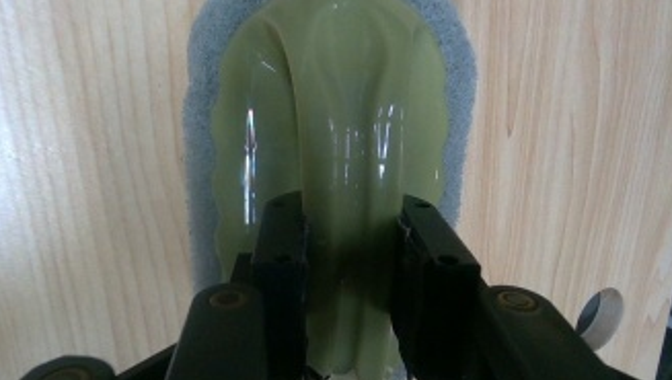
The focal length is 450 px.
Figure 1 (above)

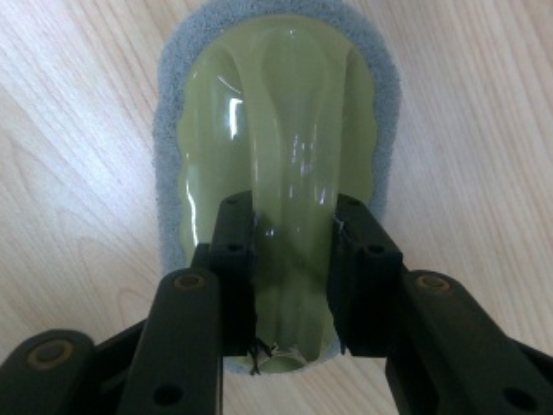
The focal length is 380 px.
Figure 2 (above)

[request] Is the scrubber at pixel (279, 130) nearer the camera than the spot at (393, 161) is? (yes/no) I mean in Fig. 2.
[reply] Yes
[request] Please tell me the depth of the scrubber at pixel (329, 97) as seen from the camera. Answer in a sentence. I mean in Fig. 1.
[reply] Looking through the camera, the scrubber at pixel (329, 97) is about 3.3 in away.
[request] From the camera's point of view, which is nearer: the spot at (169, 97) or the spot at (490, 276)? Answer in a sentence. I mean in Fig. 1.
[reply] Looking at the spot at (169, 97) and the spot at (490, 276), the camera sits closer to the spot at (169, 97).
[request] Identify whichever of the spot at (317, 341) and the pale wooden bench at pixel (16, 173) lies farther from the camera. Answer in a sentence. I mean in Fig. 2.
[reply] Comparing the spot at (317, 341) with the pale wooden bench at pixel (16, 173), the object at greater depth is the pale wooden bench at pixel (16, 173).
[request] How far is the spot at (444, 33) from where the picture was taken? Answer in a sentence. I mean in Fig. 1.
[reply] Relative to the camera, the spot at (444, 33) sits at a depth of 4.3 in.
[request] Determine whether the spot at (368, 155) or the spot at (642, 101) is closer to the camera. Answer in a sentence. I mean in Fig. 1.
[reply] Looking at the spot at (368, 155) and the spot at (642, 101), the camera sits closer to the spot at (368, 155).
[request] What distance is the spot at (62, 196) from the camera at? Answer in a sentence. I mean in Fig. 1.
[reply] The spot at (62, 196) lies at roughly 6.1 in from the camera.
